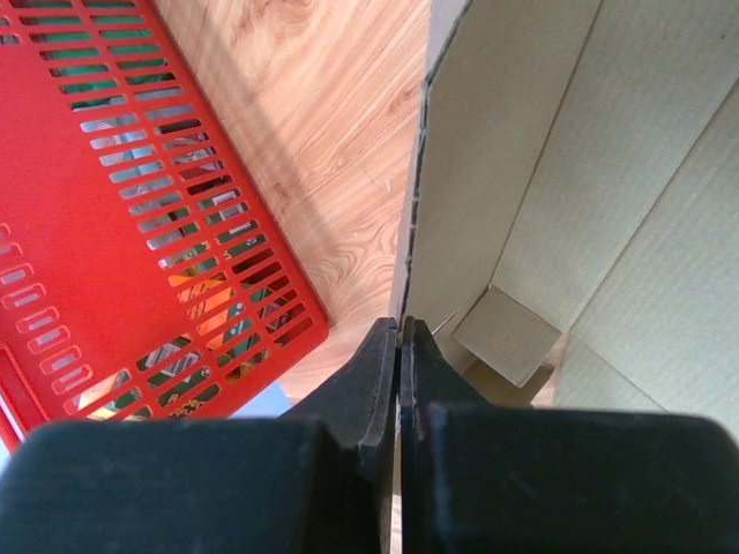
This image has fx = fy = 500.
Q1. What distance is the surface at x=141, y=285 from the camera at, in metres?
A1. approximately 0.382 metres

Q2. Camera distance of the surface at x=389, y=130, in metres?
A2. approximately 0.293 metres

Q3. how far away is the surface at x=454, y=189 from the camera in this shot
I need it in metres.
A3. approximately 0.152 metres

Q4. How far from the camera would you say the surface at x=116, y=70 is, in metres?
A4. approximately 0.419 metres

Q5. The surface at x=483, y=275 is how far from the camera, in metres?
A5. approximately 0.238 metres

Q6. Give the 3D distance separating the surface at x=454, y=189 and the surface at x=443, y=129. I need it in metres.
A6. approximately 0.029 metres

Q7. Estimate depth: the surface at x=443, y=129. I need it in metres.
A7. approximately 0.126 metres

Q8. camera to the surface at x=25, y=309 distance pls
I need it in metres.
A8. approximately 0.338 metres

